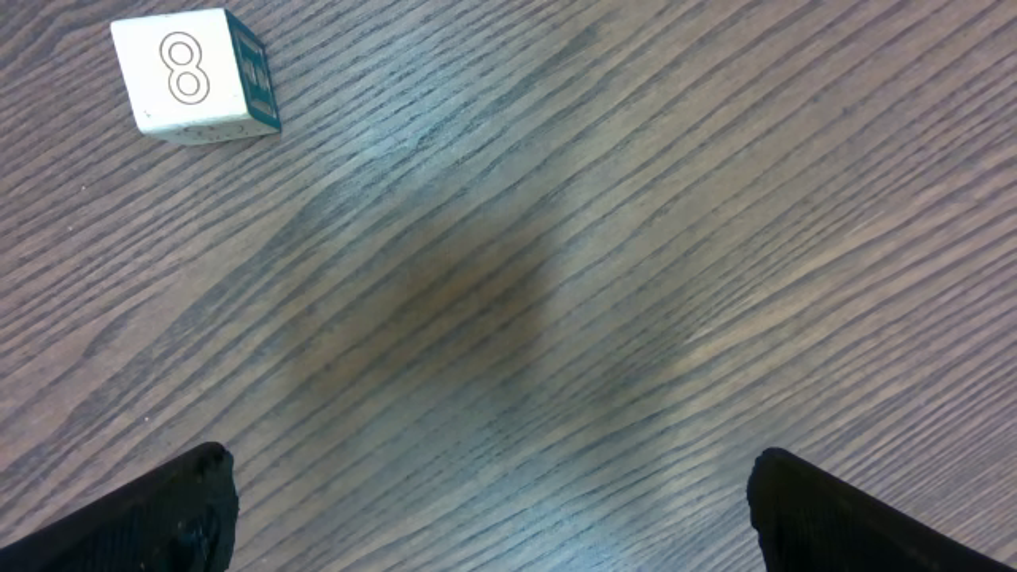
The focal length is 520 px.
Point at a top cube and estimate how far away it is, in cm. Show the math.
Position in the image: (193, 57)
Endpoints: (128, 87), (266, 65)
Apparent size = √((266 − 128)² + (87 − 65)²) = 140 px
True size ≈ 3.9 cm
Distance = focal length × true size ÷ apparent size = 520 × 3.9 ÷ 140 = 14.5 cm
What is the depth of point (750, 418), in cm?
20.8
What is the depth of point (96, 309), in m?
0.175
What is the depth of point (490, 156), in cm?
18.3
